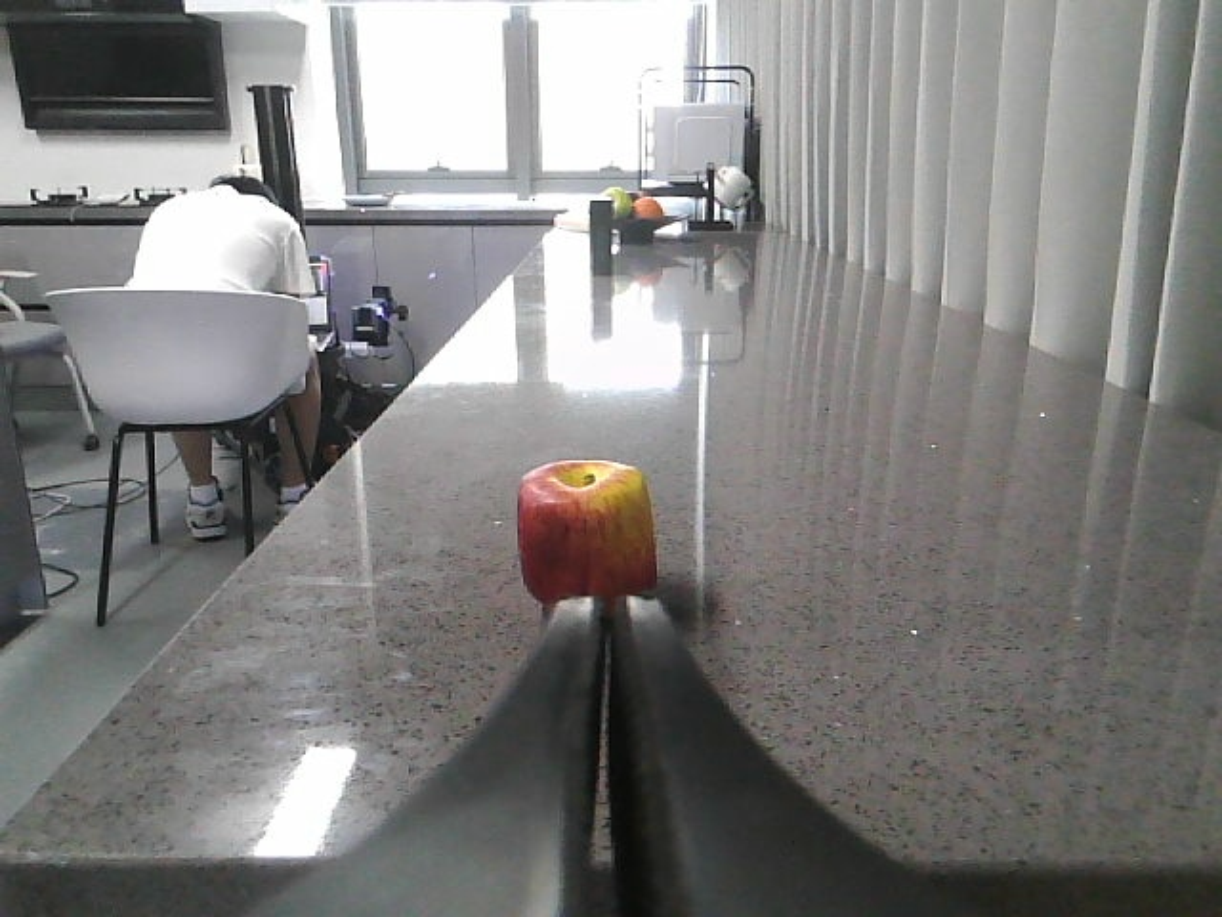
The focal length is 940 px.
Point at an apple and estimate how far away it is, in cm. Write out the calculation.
Pixel: (583, 511)
Edge pixels: (517, 535), (652, 522)
Size in the image = sqrt((652 - 517)**2 + (535 - 522)**2) = 136 px
Real size ~ 6.2 cm
Depth = focal length * real size / size in the image = 940 * 6.2 / 136 = 42.9 cm
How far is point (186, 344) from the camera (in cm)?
222.0
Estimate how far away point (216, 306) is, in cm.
220.7
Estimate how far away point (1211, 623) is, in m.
0.436
